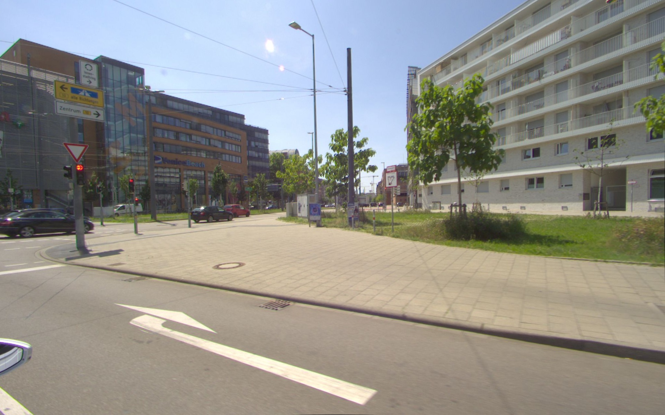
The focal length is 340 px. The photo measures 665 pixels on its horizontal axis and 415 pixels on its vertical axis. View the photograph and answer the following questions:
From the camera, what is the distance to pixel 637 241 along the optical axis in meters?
8.19

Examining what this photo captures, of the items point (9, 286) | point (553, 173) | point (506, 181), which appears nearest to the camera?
point (9, 286)

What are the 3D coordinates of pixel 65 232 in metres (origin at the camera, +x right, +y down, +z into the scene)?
(-16.22, 1.09, 20.62)

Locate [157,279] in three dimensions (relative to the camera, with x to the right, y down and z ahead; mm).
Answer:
(-3862, 1395, 7500)

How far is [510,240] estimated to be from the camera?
11.5 meters

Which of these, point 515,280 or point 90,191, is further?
point 90,191

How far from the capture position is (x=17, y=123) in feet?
173

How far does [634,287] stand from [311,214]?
14.6 meters

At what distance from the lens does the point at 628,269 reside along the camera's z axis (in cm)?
670

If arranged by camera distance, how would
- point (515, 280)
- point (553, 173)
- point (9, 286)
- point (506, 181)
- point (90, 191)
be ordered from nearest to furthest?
point (515, 280) → point (9, 286) → point (553, 173) → point (506, 181) → point (90, 191)

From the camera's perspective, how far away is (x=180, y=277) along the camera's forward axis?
7359 millimetres

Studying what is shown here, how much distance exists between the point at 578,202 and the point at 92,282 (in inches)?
1476

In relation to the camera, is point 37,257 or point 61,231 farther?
point 61,231

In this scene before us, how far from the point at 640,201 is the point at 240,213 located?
37.6 m

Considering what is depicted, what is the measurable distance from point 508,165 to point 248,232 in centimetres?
3322

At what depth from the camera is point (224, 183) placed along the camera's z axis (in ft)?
140

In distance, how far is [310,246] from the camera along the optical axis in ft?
35.7

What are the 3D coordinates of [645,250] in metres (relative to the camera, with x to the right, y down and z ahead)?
(7.12, 0.80, 7.75)

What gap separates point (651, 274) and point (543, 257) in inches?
79.1

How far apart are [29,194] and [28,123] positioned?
10840 millimetres

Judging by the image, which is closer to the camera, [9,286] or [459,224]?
[9,286]

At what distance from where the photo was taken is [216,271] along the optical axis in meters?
7.77

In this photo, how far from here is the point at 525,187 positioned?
1467 inches
